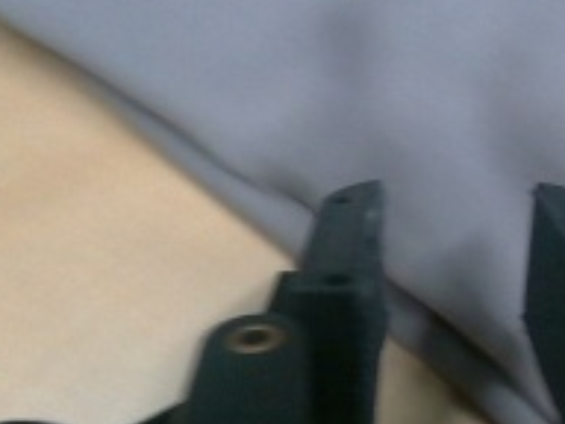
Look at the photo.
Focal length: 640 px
**Out of point (545, 272) and point (507, 19), which is closer in?
Options: point (507, 19) | point (545, 272)**
point (545, 272)

**distance from camera to point (345, 16)?
Options: 17.5 centimeters | 34.0 centimeters**
17.5 centimeters

**What's the distance from my viewpoint to point (151, 334)?
Options: 13.8 centimeters | 6.6 centimeters | 28.9 centimeters**
13.8 centimeters

**For this image, is point (475, 263) less than 9 centimeters away from the camera?
Options: No | Yes**
No

**What is the depth value of point (266, 89)?
Options: 30.4 centimeters | 9.1 centimeters | 16.6 centimeters**
16.6 centimeters

**Along the viewing direction, how far away is point (130, 72)?
Options: 81.1 centimeters | 28.9 centimeters | 48.4 centimeters | 17.3 centimeters**
17.3 centimeters

